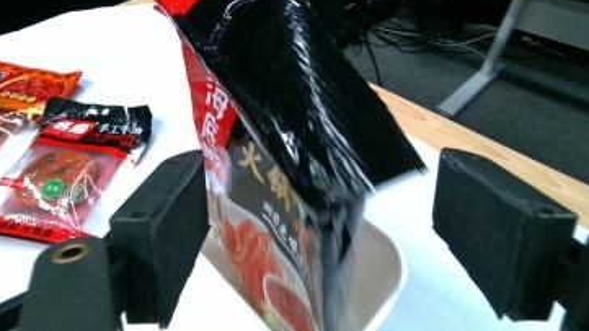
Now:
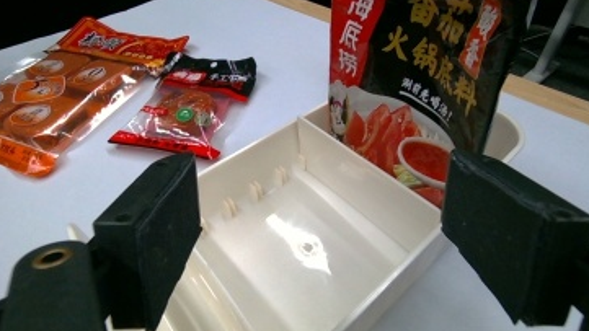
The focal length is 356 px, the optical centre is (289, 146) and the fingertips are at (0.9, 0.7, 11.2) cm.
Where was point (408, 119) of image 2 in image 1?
[270, 252]
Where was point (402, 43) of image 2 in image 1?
[256, 162]
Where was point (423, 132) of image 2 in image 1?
[284, 275]
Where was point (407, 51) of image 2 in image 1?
[262, 172]
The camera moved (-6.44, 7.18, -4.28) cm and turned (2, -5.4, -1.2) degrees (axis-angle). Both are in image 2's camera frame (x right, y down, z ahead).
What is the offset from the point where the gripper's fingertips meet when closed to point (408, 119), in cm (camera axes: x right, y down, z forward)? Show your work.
Match in image 1: (270, 252)
Lens distortion: small
Without the rotation = (270, 252) rotated by (-2, 5.4, 1.2) degrees = (301, 266)
Shift in y = 266 - 119 = 147 px
Pixels from centre = 266 - 146 = 120 px
Depth = (focal length × move down - pixels from centre × move ahead) / shift = (356 × 7.18 - 120 × (-4.28)) / 147 = (2556.08 - (-513.6)) / 147 = 3069.68 / 147 = 20.9 cm
Right of the camera = (x - centre x) × depth / focal length = (408 - 289) × 20.9 / 356 = 7.0 cm
Down from the camera = (y - centre y) × depth / focal length = (119 - 146) × 20.9 / 356 = -1.6 cm
Offset = (right, down, depth) - fingertips = (7.0, -1.6, 20.9) - (0.9, 0.7, 11.2) = (6.1, -2.3, 9.7) cm
Between the fingers? no
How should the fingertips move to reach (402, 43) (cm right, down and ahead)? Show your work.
Match in image 1: (256, 162)
Lens distortion: small
Without the rotation = (256, 162) rotated by (-2, 5.4, 1.2) degrees = (289, 174)
Shift in y = 174 - 43 = 131 px
Pixels from centre = 174 - 146 = 28 px
Depth = (focal length × move down - pixels from centre × move ahead) / shift = (356 × 7.18 - 28 × (-4.28)) / 131 = (2556.08 - (-119.84)) / 131 = 2675.92 / 131 = 20.4 cm
Right of the camera = (x - centre x) × depth / focal length = (402 - 289) × 20.4 / 356 = 6.5 cm
Down from the camera = (y - centre y) × depth / focal length = (43 - 146) × 20.4 / 356 = -5.9 cm
Offset = (right, down, depth) - fingertips = (6.5, -5.9, 20.4) - (0.9, 0.7, 11.2) = (5.6, -6.6, 9.2) cm
Between the fingers? no
